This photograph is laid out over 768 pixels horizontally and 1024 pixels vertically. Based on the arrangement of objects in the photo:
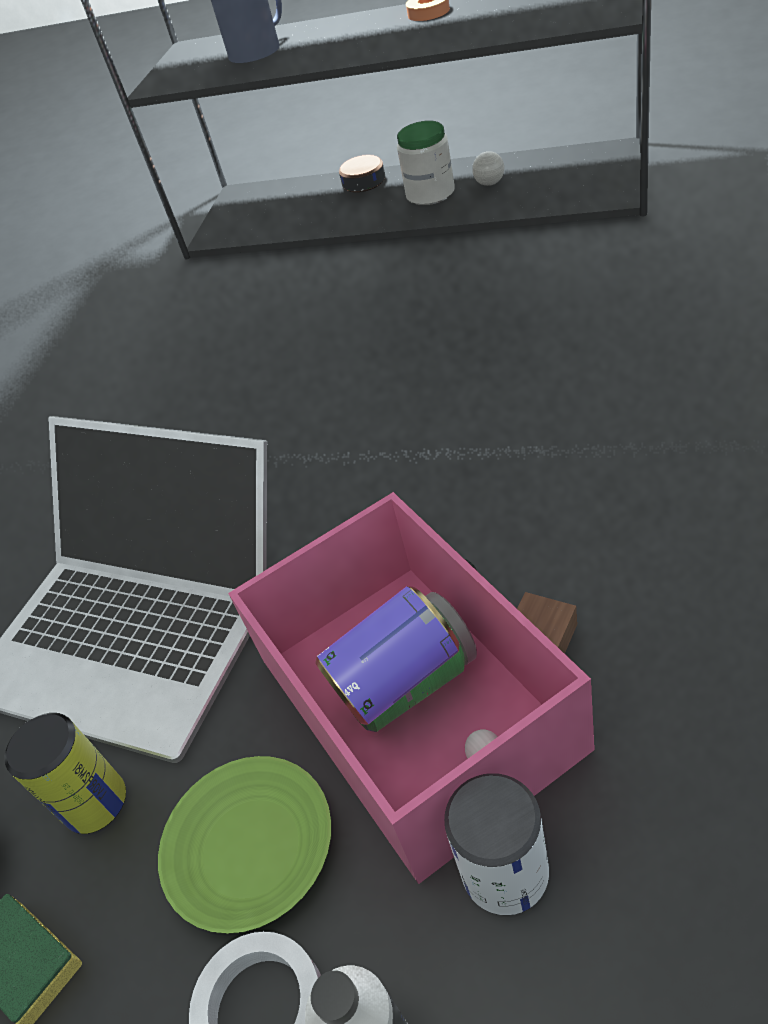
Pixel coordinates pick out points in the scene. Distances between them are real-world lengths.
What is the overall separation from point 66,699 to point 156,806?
17.8cm

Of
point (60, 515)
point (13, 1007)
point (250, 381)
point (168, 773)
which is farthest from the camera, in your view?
point (250, 381)

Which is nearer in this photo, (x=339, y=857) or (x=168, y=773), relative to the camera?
(x=339, y=857)

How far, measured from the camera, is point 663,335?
1.197m

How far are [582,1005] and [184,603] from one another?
58.4cm

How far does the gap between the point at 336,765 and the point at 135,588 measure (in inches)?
14.12

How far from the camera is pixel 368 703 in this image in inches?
28.94

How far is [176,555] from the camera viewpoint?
3.364 feet

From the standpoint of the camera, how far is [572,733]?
0.757 m

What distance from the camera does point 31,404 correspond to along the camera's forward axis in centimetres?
139.0

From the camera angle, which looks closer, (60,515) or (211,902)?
(211,902)

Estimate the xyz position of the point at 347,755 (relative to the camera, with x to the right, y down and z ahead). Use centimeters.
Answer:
(-3.0, 20.0, 71.5)

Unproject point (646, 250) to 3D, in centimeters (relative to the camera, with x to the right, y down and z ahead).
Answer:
(40.5, -40.4, 134.7)

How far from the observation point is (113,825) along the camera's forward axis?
84.8 cm

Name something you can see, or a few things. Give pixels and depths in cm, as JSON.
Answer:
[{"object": "plate", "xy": [244, 844], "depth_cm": 80.3}]

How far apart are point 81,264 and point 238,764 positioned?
1.208m

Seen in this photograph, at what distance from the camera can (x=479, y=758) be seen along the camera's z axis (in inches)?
27.16

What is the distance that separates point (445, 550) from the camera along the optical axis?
2.777ft
